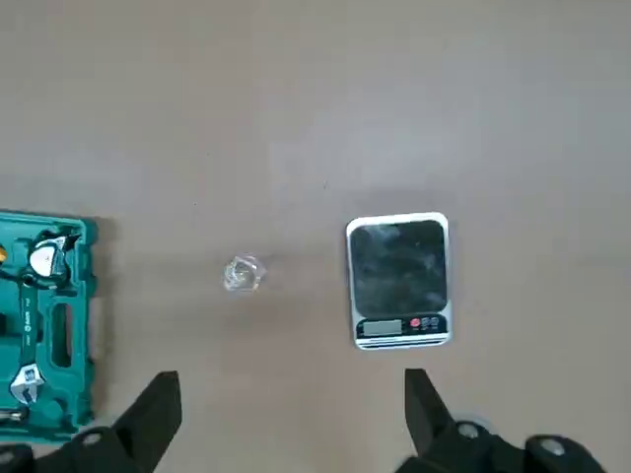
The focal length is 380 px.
Say the depth of point (589, 339).
approximately 59.6cm
Q: distance between the scale near (398, 279) and the cup near (243, 273)?
approximately 23.7cm
Give the depth of the cup near (243, 273) relative to the camera.
approximately 59.1cm
I'd like the distance from the camera to the scale near (398, 279).
approximately 56.4cm
What's the distance to point (38, 78) from the camera position?
approximately 55.9cm
Using depth, how far is point (553, 224) from point (475, 89)?
approximately 23.5cm
